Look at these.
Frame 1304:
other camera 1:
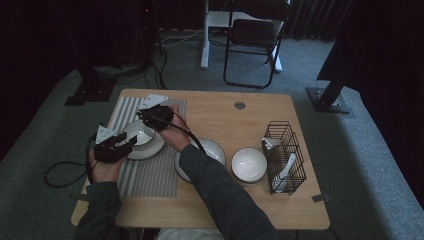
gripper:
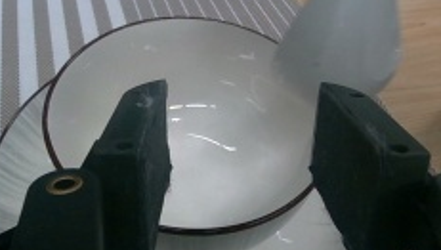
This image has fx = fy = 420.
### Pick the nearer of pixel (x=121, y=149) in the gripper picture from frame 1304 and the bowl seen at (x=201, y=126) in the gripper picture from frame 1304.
pixel (x=121, y=149) in the gripper picture from frame 1304

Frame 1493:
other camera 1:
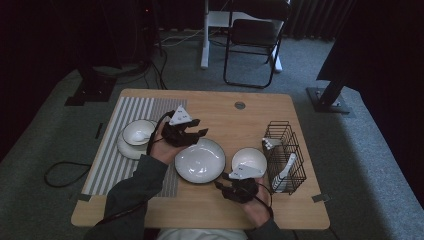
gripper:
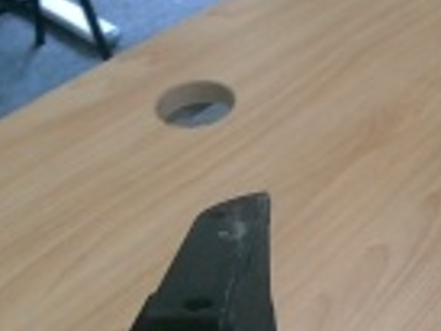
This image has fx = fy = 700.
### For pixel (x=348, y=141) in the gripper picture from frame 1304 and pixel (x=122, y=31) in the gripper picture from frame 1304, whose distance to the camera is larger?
pixel (x=122, y=31) in the gripper picture from frame 1304

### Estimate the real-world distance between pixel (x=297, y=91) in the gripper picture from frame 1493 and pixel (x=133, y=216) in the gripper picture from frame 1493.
13.8 cm

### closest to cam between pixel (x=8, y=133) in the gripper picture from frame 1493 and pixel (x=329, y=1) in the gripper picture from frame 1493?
pixel (x=8, y=133) in the gripper picture from frame 1493

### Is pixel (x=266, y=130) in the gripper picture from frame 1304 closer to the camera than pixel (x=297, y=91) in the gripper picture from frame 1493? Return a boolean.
true

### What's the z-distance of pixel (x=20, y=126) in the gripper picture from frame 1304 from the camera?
20.4 cm

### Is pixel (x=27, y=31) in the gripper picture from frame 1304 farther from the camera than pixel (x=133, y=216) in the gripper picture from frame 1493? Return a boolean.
false

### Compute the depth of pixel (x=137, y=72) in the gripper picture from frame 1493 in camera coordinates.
48.8 cm

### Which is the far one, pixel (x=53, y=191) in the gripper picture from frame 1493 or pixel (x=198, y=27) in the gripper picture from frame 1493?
pixel (x=198, y=27) in the gripper picture from frame 1493

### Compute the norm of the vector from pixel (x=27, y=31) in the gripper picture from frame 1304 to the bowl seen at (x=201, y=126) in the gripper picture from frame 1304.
16.7 cm

